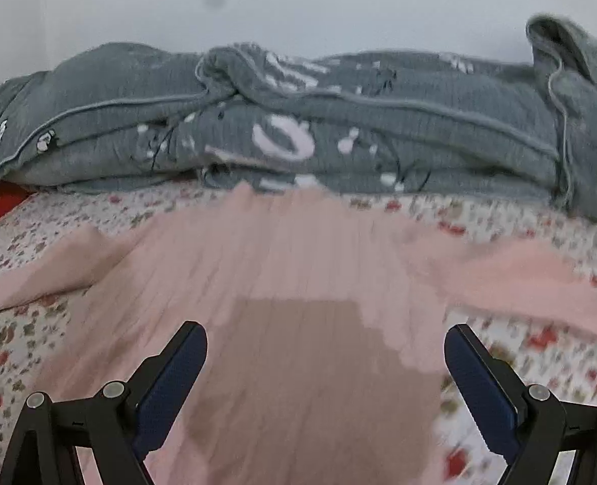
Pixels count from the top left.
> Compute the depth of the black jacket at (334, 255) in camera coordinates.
not in view
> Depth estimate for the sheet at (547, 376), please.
0.166 m
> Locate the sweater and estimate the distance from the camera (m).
(278, 300), 0.284 m
